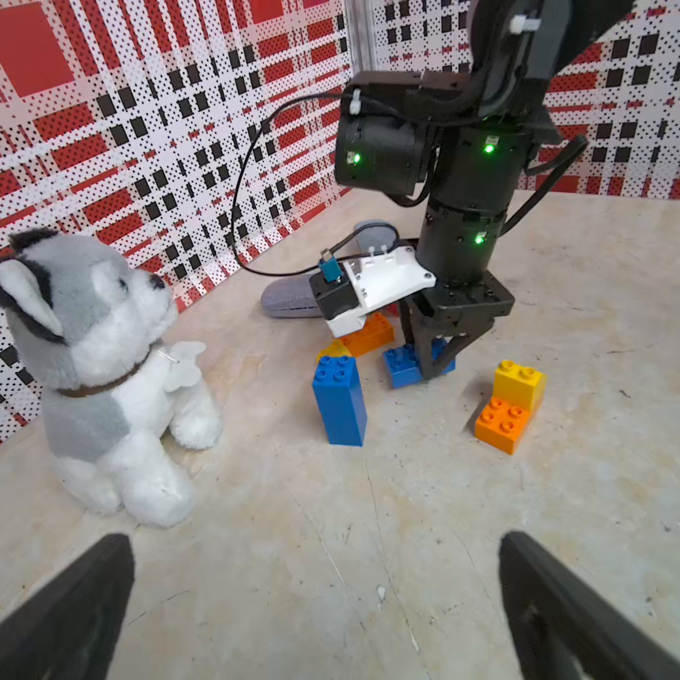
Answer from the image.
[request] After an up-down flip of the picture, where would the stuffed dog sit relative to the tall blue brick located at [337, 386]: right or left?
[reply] left
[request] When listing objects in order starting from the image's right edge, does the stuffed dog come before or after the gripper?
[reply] after
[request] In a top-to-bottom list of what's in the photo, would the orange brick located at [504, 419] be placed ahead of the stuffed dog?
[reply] no
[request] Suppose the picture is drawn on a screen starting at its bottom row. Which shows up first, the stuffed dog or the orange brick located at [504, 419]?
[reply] the orange brick
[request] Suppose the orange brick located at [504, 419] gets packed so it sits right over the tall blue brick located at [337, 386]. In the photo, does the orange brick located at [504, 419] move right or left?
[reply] left
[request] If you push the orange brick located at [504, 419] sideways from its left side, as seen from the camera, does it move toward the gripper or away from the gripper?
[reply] away from the gripper
